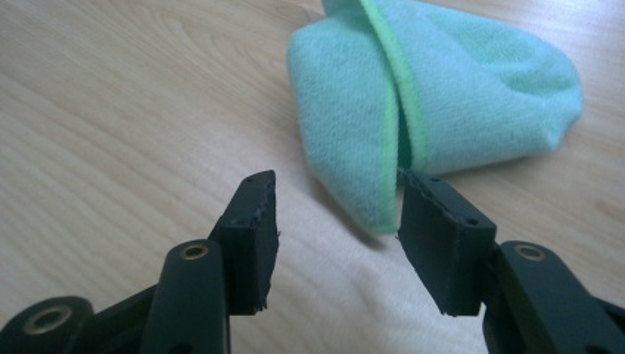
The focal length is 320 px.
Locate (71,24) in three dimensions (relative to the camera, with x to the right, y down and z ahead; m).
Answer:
(-0.191, -0.121, 0.252)

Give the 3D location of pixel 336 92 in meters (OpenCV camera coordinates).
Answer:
(0.011, -0.038, 0.144)

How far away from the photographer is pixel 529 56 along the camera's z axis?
0.174 m

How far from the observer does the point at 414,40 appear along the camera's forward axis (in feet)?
0.505

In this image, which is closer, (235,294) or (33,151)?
(235,294)

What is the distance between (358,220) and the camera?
0.499 ft

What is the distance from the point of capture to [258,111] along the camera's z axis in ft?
0.663

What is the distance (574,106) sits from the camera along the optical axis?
172 millimetres

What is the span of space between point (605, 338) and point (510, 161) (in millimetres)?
151

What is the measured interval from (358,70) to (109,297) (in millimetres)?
160

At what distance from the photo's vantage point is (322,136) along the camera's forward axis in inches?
5.72

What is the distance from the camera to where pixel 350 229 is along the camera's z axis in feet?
0.538

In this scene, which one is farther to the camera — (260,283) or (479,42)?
(479,42)

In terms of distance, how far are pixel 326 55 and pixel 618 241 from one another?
0.168 m

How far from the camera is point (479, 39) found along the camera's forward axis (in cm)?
18.0

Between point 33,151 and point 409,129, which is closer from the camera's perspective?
point 409,129

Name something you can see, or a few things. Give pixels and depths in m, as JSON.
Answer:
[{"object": "cloth", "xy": [442, 95], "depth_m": 0.149}]

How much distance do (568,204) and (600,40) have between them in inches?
5.35
